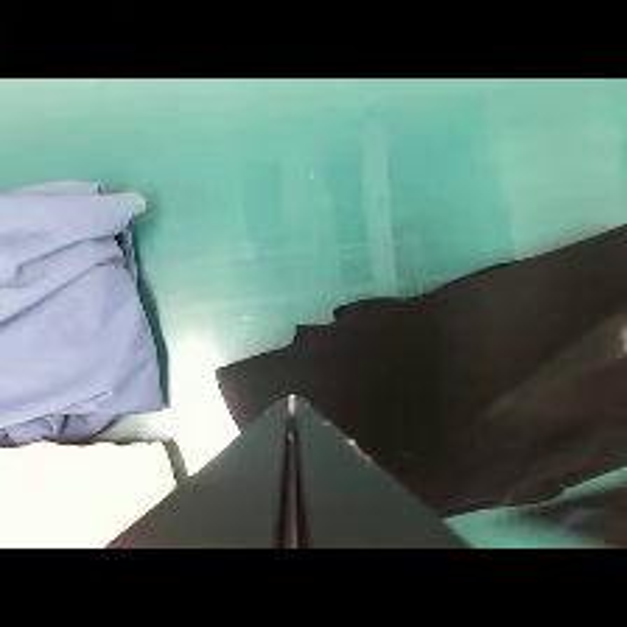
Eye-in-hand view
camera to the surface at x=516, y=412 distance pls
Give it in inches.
17.4
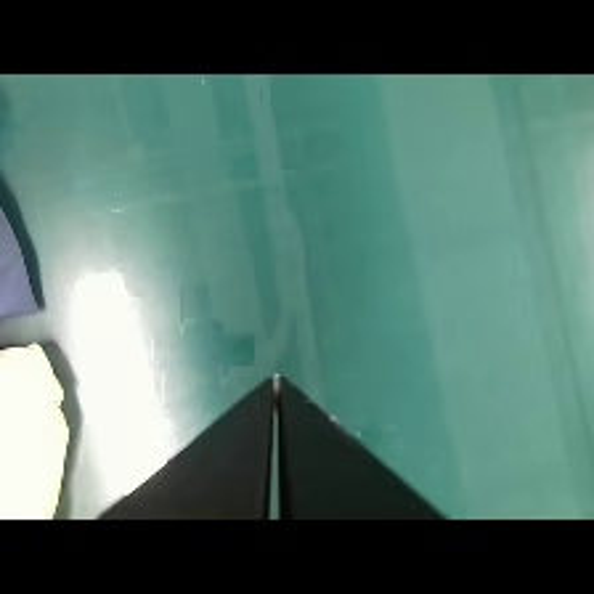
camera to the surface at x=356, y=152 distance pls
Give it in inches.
17.8
